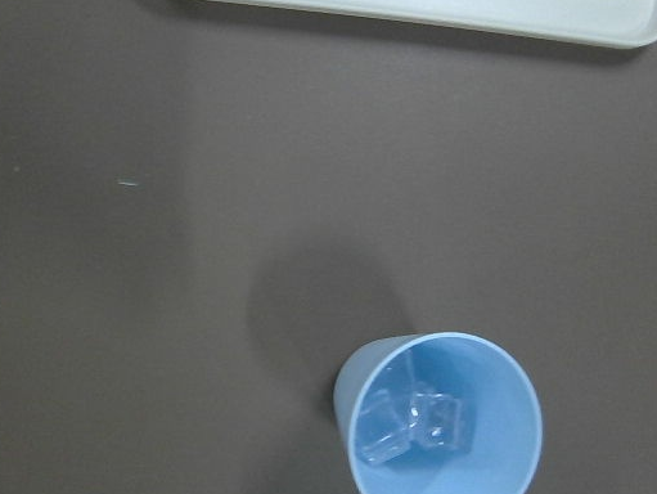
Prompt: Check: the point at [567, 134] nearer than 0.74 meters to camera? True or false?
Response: true

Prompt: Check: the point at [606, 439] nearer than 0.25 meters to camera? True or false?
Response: false

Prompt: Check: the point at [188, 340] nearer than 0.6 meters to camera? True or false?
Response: true

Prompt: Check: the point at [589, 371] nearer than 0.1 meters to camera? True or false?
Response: false

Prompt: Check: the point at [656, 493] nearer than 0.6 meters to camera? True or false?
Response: true

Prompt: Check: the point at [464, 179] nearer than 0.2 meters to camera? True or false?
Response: false

